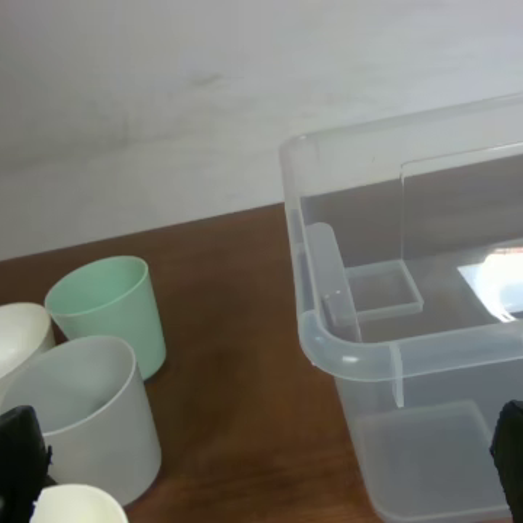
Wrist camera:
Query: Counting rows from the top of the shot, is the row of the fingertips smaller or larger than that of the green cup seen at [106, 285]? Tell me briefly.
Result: The row number is larger for the fingertips.
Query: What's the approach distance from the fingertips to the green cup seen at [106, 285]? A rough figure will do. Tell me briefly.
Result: Still 26 cm.
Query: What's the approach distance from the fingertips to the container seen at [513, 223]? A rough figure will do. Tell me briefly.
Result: Still 32 cm.
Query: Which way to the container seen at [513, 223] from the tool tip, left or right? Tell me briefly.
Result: My answer: right.
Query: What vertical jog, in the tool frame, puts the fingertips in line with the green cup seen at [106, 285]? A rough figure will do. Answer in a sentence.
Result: Go 11 cm down.
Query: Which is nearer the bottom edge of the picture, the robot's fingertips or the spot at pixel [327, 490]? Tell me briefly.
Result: The spot at pixel [327, 490] is nearer the bottom of the picture than the robot's fingertips.
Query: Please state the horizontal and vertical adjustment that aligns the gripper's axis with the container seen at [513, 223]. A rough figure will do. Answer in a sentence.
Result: Shift 21 cm right and 8 cm down.
